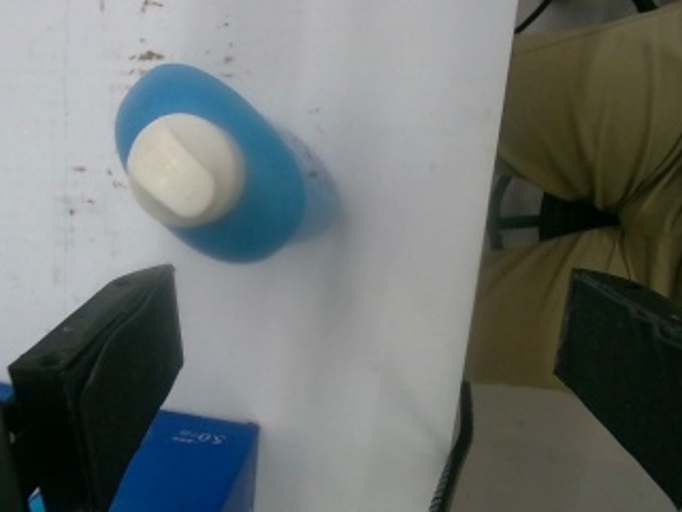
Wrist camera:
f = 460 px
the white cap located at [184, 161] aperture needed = 3 cm
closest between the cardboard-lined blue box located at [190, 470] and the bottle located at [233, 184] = the bottle
